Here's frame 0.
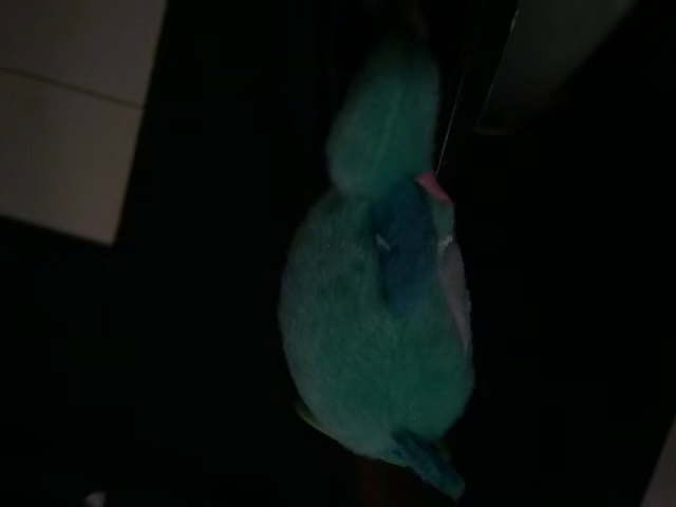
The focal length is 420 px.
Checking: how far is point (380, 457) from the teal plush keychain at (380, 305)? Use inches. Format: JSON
{"result_in": 1.5}

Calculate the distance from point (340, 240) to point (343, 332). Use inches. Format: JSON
{"result_in": 0.7}

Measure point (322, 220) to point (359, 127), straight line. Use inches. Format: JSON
{"result_in": 0.7}

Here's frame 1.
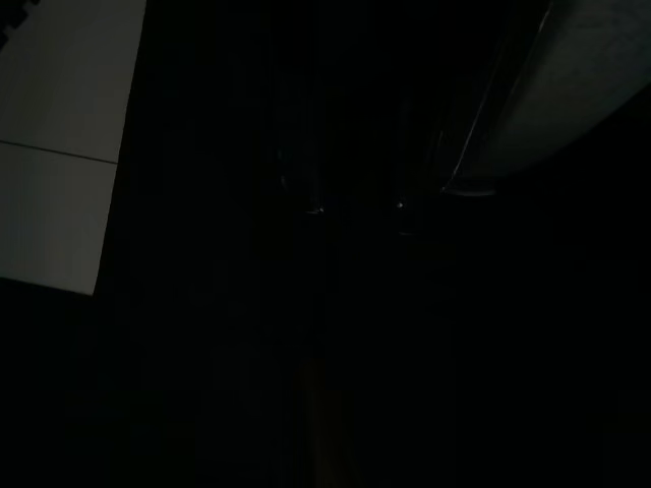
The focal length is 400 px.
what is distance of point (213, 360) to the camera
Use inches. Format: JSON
{"result_in": 26.5}

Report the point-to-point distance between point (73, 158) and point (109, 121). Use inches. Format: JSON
{"result_in": 3.5}

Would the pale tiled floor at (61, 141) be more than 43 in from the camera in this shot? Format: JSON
{"result": false}

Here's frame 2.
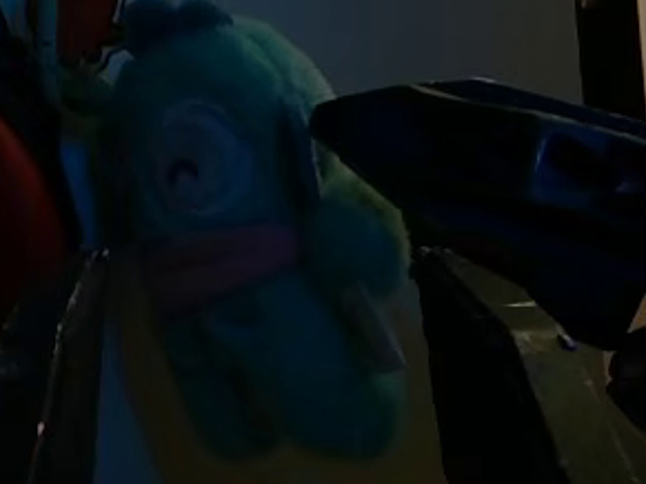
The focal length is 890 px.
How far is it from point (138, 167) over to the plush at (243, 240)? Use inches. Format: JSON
{"result_in": 1.0}

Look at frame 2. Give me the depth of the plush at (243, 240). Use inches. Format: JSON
{"result_in": 6.8}

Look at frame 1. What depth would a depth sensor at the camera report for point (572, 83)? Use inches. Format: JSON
{"result_in": 5.4}

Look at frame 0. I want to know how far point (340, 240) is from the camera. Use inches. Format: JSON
{"result_in": 3.0}

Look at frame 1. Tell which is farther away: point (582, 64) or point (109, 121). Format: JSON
{"result": "point (109, 121)"}

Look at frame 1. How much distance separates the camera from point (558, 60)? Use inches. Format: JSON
{"result_in": 4.9}

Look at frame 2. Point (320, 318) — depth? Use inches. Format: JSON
{"result_in": 6.9}

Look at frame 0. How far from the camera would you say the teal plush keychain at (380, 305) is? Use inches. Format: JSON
{"result_in": 3.0}

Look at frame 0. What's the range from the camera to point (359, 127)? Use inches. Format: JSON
{"result_in": 2.7}

